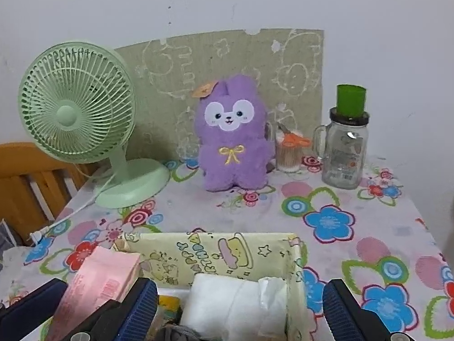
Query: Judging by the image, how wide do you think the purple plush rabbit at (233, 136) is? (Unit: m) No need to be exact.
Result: ~0.13 meters
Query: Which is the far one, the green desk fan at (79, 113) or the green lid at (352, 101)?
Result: the green lid
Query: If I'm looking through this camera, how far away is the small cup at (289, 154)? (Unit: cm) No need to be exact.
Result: ~53 centimeters
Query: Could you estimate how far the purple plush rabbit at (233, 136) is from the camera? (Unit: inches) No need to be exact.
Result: ~19 inches
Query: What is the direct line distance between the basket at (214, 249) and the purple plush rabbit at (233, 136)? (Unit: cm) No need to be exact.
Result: ~26 centimeters
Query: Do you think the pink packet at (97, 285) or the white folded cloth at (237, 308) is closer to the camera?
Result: the pink packet
